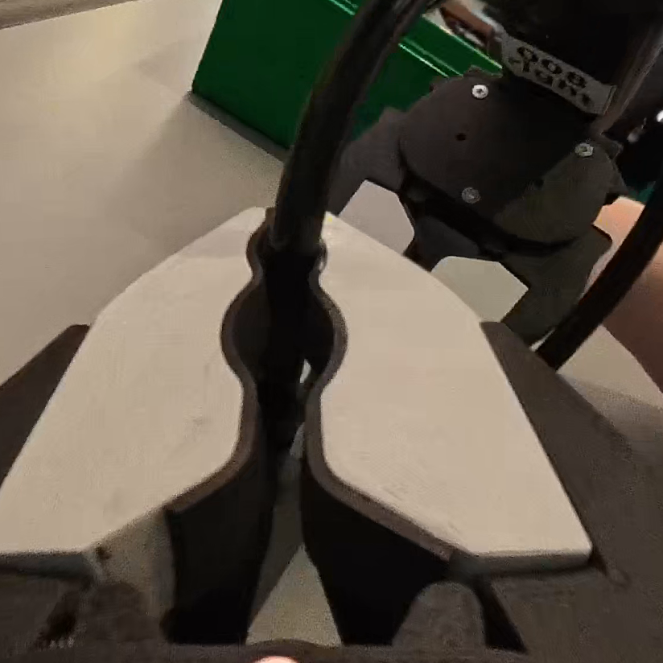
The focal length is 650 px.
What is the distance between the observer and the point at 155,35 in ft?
1.524

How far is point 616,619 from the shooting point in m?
0.064

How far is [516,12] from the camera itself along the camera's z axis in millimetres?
177

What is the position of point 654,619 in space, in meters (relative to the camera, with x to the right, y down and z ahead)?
(0.029, 0.025, 0.064)

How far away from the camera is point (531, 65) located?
207 millimetres

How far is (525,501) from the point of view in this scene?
73 mm

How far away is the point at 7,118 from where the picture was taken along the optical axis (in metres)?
0.288

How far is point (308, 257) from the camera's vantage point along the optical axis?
11.0 centimetres

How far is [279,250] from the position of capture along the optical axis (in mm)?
109

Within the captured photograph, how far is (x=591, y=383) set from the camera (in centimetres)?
43.9
